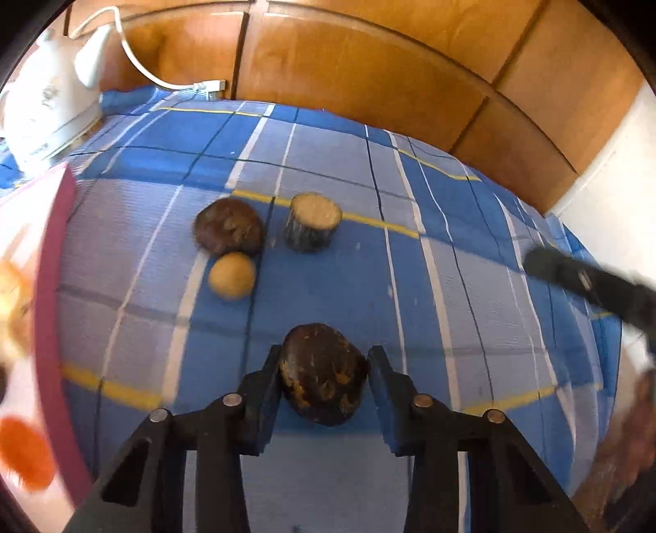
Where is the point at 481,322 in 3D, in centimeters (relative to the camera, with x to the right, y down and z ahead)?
(13.2, 3.1, 18.4)

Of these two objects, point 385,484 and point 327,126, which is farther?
point 327,126

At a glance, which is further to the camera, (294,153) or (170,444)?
(294,153)

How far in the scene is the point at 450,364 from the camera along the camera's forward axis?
0.15 m

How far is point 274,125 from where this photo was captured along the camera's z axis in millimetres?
245

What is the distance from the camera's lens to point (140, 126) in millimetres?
189

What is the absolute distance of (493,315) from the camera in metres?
0.19

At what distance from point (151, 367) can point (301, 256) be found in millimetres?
115

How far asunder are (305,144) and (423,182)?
0.15 m

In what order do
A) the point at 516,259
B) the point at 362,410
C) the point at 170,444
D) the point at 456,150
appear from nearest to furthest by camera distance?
the point at 170,444 < the point at 362,410 < the point at 516,259 < the point at 456,150

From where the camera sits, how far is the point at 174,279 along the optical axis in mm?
129

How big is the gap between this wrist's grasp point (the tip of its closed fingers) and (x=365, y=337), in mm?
31

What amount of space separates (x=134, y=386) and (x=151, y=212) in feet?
0.39

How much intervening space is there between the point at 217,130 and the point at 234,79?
15.1cm

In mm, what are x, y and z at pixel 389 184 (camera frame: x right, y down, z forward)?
(66, -105, 241)

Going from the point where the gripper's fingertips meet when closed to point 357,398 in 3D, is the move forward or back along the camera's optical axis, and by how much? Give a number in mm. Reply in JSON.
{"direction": "back", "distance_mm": 32}

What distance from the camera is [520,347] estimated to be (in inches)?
7.32

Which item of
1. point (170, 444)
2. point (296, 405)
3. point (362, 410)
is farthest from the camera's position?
point (362, 410)

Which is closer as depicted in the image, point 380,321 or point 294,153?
point 380,321

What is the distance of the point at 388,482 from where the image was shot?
0.10 m

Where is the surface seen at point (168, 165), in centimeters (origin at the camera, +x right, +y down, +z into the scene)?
(-13.7, -10.4, 16.9)

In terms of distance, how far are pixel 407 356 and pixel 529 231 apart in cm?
39.2

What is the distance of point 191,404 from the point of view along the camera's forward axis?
0.10 metres

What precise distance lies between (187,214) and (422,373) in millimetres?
192

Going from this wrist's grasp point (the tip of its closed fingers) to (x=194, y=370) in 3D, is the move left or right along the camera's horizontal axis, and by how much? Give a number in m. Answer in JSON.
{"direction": "left", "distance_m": 0.066}

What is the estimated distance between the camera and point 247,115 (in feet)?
0.80

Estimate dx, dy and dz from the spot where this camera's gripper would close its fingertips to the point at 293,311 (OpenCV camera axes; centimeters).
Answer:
(-1.8, -2.0, 1.3)
